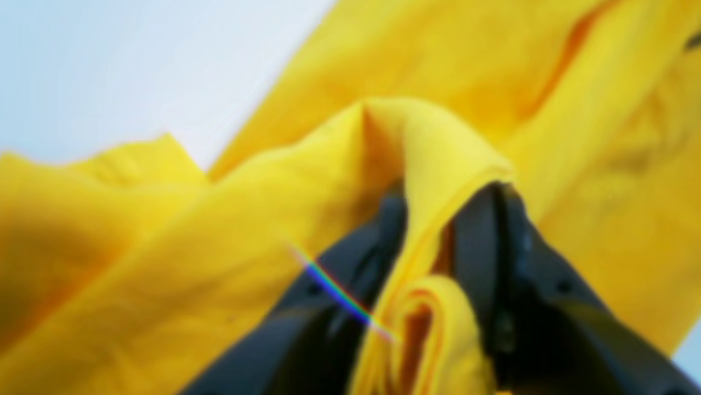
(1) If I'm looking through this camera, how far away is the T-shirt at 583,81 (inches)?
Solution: 5.6
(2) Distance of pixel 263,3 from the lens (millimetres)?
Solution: 171
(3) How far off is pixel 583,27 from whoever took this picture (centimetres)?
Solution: 14.5
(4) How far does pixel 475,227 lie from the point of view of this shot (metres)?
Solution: 0.091
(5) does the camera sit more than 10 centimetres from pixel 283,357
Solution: No.
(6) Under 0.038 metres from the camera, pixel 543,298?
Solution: No.
